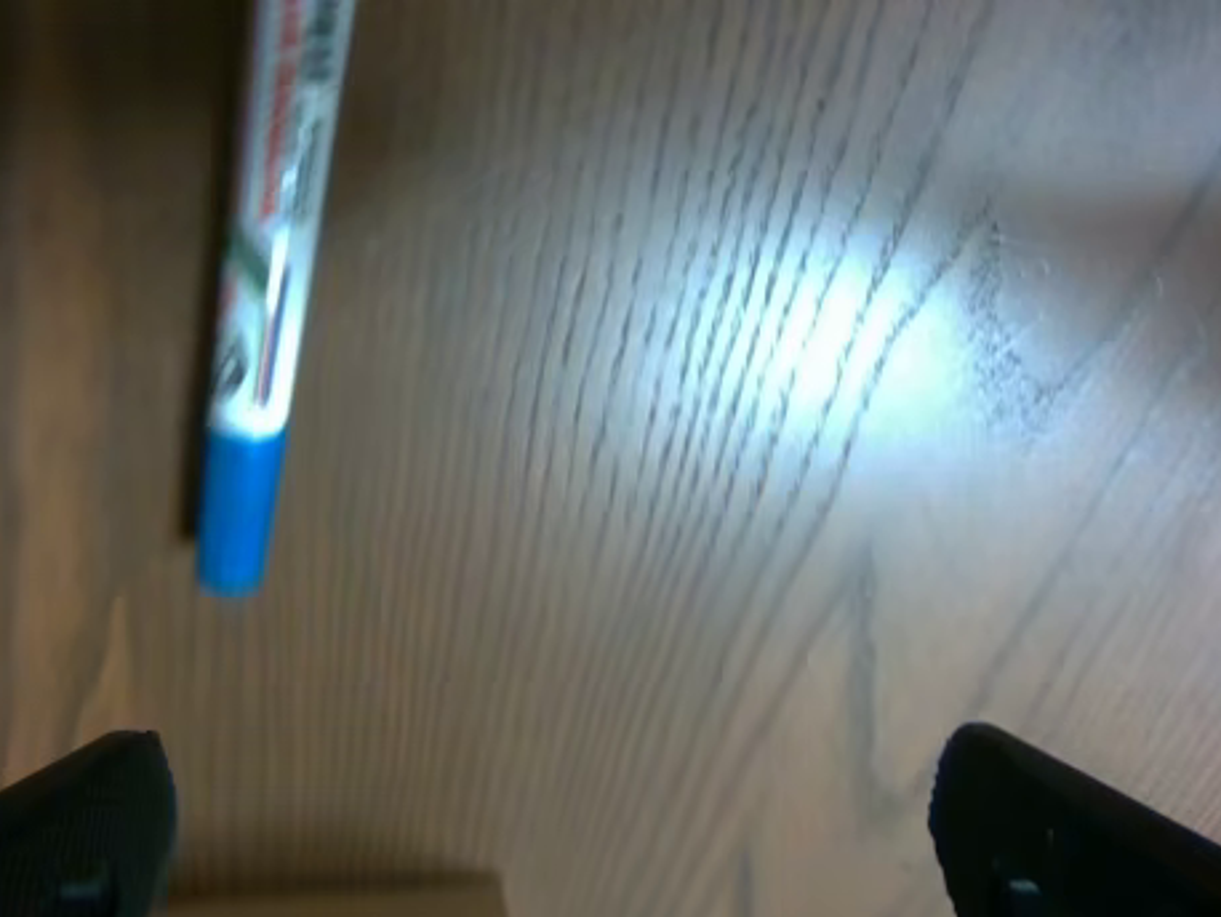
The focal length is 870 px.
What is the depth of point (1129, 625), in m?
0.258
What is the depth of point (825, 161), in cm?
18.0
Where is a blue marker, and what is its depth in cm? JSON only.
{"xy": [299, 43], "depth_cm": 14.2}
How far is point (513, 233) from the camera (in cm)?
17.7
